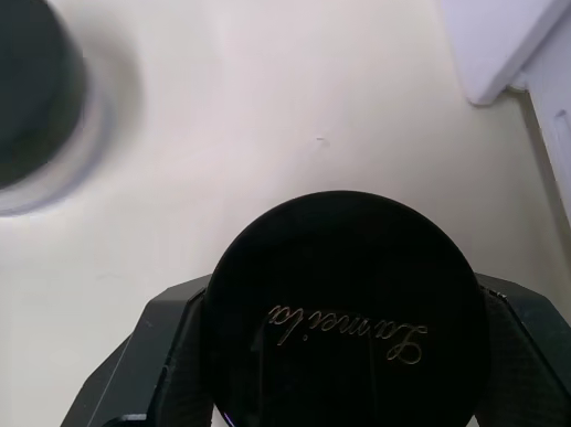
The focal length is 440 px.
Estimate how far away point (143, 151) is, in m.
0.123
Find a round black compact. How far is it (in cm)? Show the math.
Pixel: (345, 356)
Edge pixels: (203, 339), (487, 339)
Span in pixels = 487 − 203 = 284 px
Real span ≈ 4.7 cm
Distance = focal length × real span ÷ span in pixels = 440 × 4.7 ÷ 284 = 7.3 cm
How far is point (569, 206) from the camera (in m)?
0.109
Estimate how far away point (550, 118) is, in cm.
10.8
